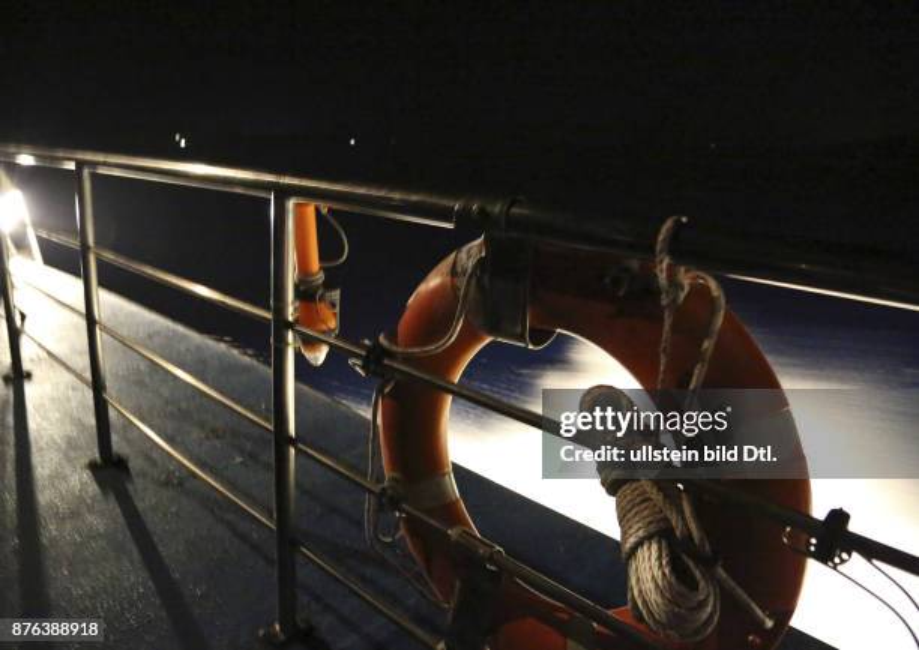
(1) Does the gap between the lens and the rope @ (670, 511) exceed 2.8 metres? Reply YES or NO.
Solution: NO.
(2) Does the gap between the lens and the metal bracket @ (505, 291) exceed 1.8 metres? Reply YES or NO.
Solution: NO.
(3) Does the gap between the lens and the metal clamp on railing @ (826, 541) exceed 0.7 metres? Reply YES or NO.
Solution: YES.
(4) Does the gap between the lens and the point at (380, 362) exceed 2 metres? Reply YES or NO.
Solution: NO.
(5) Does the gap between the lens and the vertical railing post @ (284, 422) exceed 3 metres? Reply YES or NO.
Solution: NO.
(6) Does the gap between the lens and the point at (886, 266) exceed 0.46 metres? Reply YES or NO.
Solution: YES.
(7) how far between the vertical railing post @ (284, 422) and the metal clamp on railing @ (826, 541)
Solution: It comes to 1.14 metres.
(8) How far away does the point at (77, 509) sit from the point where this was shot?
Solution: Roughly 2.47 metres from the viewpoint.
